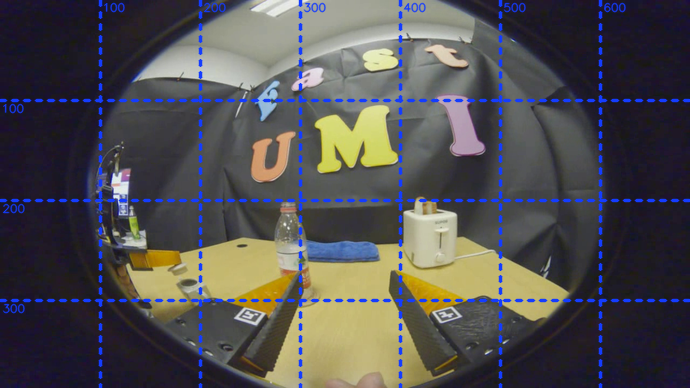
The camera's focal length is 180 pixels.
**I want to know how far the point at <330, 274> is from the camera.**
about 44.7 centimetres

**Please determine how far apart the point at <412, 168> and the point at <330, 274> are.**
about 50.6 centimetres

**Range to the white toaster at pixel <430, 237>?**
about 39.2 centimetres

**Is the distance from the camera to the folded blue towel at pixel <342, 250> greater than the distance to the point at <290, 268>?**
yes

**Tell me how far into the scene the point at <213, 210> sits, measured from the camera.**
about 98.1 centimetres

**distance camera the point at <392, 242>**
about 68.2 centimetres

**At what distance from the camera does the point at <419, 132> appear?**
about 60.5 centimetres

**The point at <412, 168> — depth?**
about 61.7 centimetres

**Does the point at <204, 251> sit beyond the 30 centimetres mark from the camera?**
yes

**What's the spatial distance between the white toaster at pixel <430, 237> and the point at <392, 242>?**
about 30.6 centimetres

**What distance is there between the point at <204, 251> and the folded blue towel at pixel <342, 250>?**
about 62.9 centimetres

